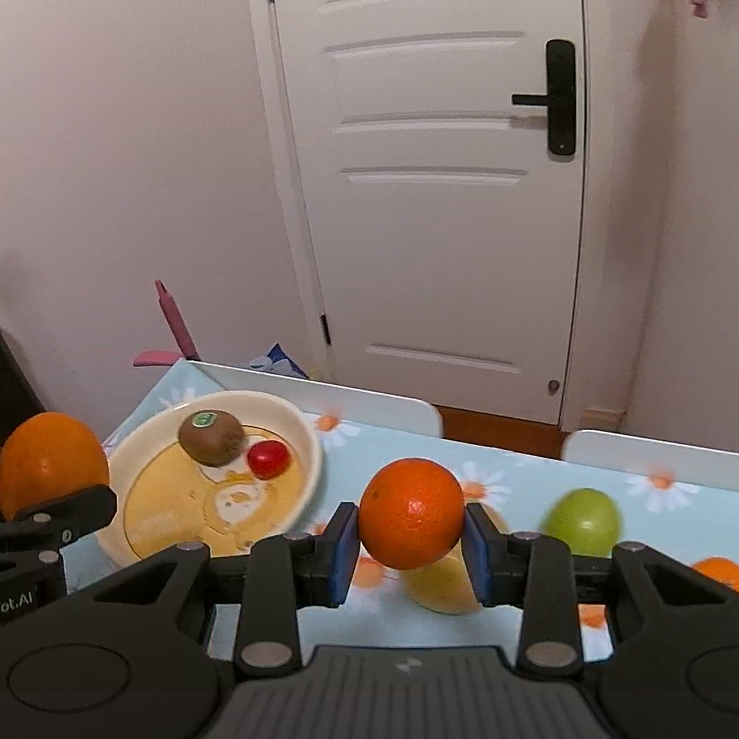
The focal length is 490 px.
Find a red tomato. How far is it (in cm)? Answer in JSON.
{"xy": [269, 458], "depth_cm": 36.9}
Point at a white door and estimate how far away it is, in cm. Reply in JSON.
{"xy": [439, 195], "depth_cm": 113.7}
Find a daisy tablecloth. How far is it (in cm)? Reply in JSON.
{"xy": [504, 507], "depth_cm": 34.5}
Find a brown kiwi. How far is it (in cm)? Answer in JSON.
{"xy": [210, 436], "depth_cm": 37.6}
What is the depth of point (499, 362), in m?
1.397
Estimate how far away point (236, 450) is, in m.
0.392
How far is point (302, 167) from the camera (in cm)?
120.6
